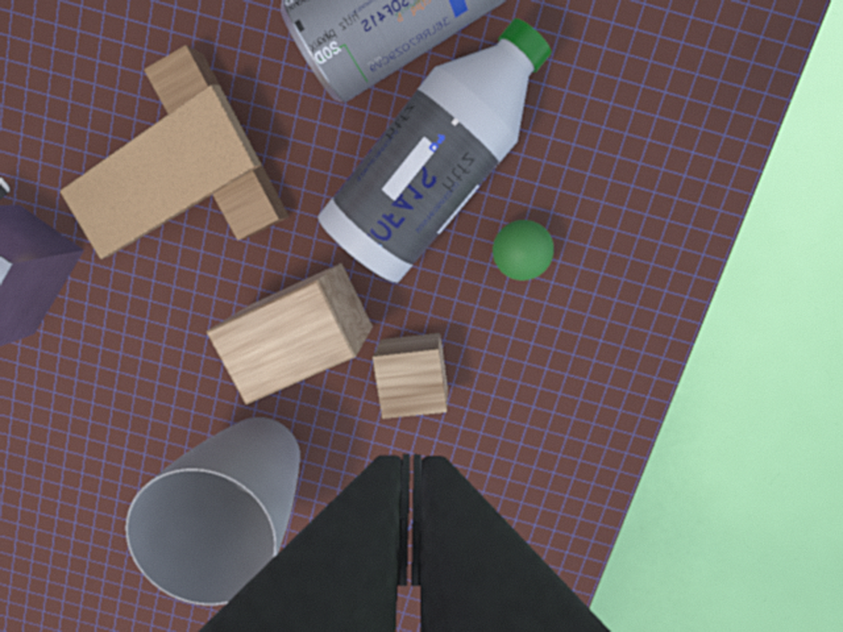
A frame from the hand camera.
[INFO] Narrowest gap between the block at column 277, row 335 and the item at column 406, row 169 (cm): 2.3 centimeters
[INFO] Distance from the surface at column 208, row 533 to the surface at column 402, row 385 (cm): 17.2 centimeters
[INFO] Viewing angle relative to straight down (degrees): 13°
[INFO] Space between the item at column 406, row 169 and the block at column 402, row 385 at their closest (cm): 4.6 centimeters
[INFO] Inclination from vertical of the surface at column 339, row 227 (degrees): 61°
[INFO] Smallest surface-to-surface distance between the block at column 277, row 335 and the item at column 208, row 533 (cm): 3.0 centimeters
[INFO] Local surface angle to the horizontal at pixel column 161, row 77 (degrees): 0°
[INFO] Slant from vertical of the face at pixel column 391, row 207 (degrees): 88°
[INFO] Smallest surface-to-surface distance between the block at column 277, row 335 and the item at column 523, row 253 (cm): 9.9 centimeters
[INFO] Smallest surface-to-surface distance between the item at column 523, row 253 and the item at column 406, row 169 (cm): 3.1 centimeters
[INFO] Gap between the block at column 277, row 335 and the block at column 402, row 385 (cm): 1.1 centimeters
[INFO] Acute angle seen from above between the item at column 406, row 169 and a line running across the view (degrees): 50°
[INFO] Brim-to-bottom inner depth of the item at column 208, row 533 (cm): 10.3 centimeters
